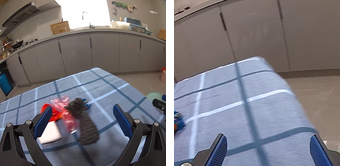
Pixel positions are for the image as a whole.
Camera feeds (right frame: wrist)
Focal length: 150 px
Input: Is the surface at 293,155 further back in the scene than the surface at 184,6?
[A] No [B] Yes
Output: [A]
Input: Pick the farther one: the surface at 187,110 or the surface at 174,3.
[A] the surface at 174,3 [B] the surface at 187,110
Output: [A]
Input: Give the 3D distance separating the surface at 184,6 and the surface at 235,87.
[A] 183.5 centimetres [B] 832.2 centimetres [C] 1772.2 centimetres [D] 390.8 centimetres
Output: [A]
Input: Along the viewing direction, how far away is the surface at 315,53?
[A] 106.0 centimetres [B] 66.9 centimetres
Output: [A]
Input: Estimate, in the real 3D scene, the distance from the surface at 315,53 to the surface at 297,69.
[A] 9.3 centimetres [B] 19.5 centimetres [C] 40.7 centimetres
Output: [B]
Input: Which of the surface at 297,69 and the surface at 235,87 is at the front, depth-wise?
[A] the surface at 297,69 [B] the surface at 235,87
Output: [B]
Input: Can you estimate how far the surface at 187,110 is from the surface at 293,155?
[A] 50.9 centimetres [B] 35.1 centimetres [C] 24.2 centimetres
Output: [C]
